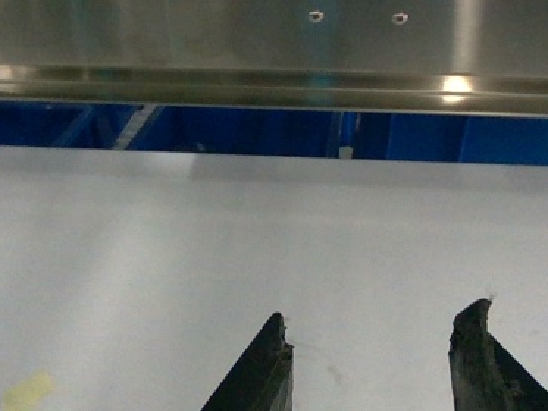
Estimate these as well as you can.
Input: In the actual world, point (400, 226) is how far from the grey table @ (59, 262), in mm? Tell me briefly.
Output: From point (400, 226) to the grey table @ (59, 262) it is 263 millimetres.
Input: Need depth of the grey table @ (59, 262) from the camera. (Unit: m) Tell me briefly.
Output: From where the picture was taken, the grey table @ (59, 262) is about 0.463 metres away.
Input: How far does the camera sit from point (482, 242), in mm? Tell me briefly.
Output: The camera is separated from point (482, 242) by 441 millimetres.
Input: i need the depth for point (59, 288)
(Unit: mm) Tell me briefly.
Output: The range from the camera to point (59, 288) is 443 millimetres.
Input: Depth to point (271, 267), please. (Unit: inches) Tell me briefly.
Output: Looking through the camera, point (271, 267) is about 17.3 inches away.
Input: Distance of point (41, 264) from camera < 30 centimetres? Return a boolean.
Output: false
